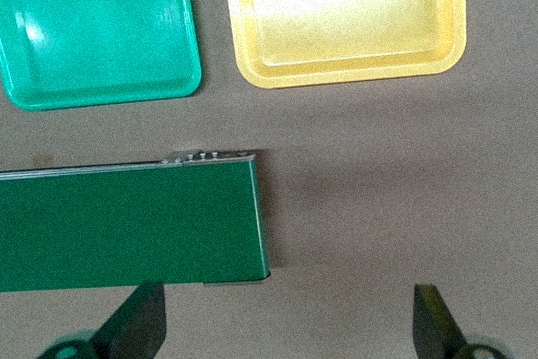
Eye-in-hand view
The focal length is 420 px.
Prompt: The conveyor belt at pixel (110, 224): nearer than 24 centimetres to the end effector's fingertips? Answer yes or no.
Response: no

